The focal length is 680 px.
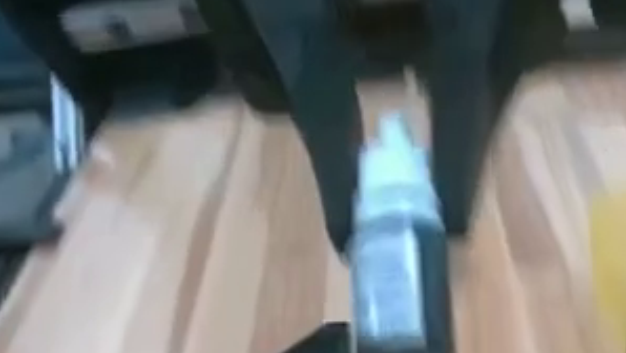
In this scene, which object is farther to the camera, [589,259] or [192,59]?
[589,259]

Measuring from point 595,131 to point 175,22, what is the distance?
48.4 centimetres

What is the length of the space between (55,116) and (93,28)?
0.516 meters

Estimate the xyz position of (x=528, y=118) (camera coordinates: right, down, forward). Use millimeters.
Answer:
(199, -54, 614)

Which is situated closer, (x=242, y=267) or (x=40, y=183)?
(x=242, y=267)

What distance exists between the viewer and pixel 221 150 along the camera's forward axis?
649 mm

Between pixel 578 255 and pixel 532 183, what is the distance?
9.2 centimetres

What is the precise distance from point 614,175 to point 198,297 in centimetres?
33.4

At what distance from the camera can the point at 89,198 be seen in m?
0.618

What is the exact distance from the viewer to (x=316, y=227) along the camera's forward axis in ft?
1.754

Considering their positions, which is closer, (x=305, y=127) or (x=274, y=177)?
(x=305, y=127)

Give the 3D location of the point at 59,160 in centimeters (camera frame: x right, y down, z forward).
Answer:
(-22.4, -1.2, 66.5)

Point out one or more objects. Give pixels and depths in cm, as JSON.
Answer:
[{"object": "bottle", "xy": [391, 270], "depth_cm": 11.4}]

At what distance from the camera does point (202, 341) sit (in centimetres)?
45.5

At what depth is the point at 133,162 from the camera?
2.146ft

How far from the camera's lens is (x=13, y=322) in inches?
19.72

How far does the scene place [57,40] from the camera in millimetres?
191

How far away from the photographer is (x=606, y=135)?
57.5 centimetres
